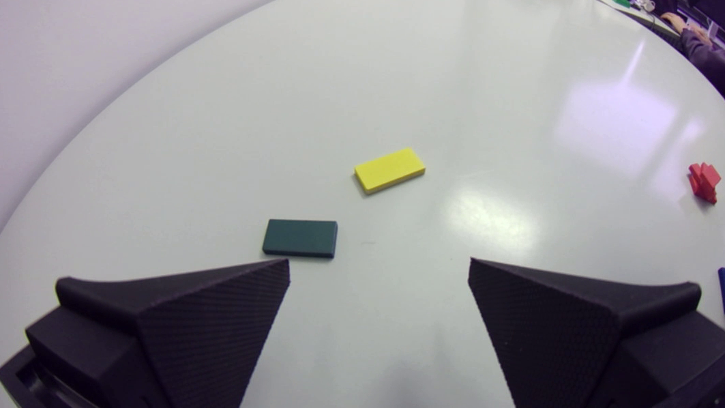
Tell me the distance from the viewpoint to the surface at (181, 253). 17.6 cm.
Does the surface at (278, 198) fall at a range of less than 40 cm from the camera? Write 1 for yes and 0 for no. 1
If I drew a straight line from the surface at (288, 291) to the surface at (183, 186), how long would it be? 12.4 cm.
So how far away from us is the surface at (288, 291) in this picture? 16.0 cm.
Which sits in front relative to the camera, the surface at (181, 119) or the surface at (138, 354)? The surface at (138, 354).
